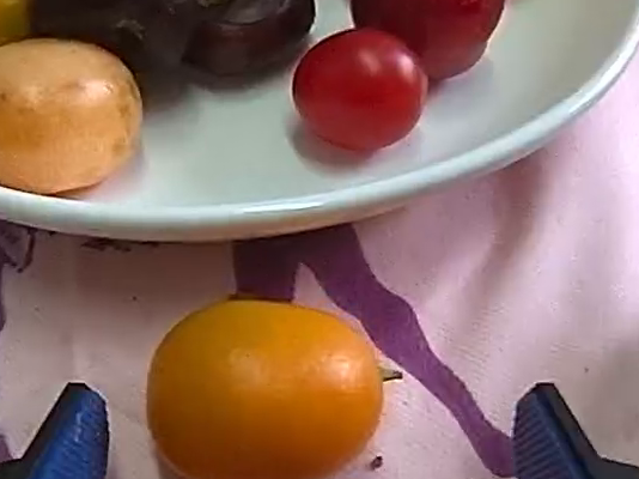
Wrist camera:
For the white plate near (223, 167) to end up at the cherry tomato near (355, 85), does it shift right or left?
Right
Based on the image, is the cherry tomato near (355, 85) less than 0.01 m across? Return a boolean.
False
With respect to the cherry tomato near (355, 85), does the white plate near (223, 167) appear down or up in the frame?
Down
